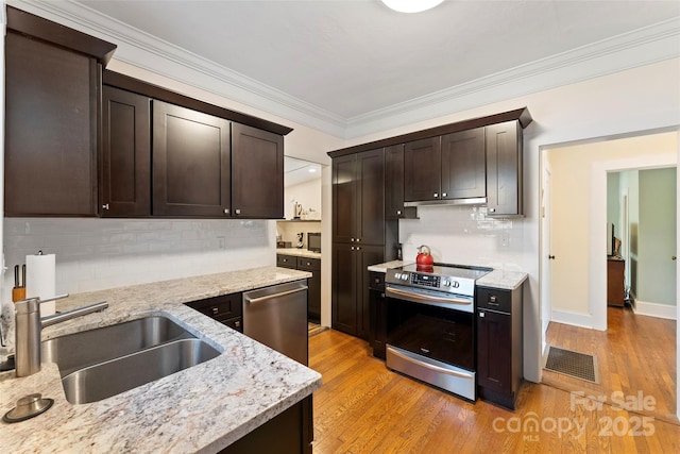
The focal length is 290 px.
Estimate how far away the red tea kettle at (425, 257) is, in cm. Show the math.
Opposite edges: (424, 244), (424, 267)
Real span ≈ 23.2 cm
Span in pixels = 267 - 244 = 23 px
Distance from the camera = focal length * real span / span in pixels = 290 * 23.2 / 23 = 292.5 cm
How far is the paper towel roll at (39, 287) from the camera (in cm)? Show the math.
Opposite edges: (40, 251), (41, 316)
Real span ≈ 32.0 cm
Span in pixels = sqrt((41 - 40)^2 + (316 - 251)^2) = 65 px
Distance from the camera = focal length * real span / span in pixels = 290 * 32.0 / 65 = 142.8 cm
